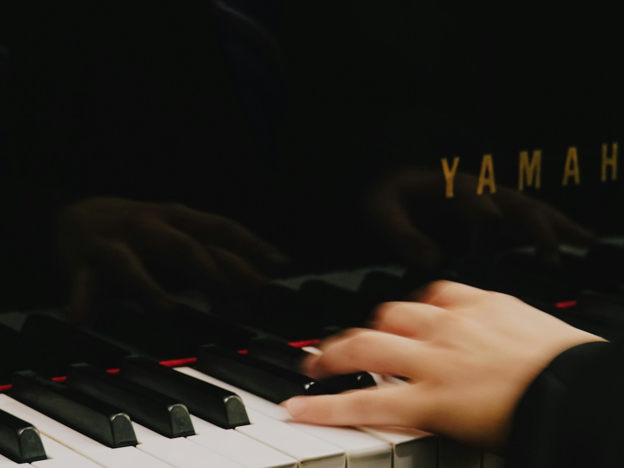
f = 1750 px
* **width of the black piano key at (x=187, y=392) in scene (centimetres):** 1.2
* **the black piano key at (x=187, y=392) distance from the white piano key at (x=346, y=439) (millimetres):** 83
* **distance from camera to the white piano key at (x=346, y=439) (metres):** 0.723
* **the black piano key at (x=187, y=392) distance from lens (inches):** 30.1
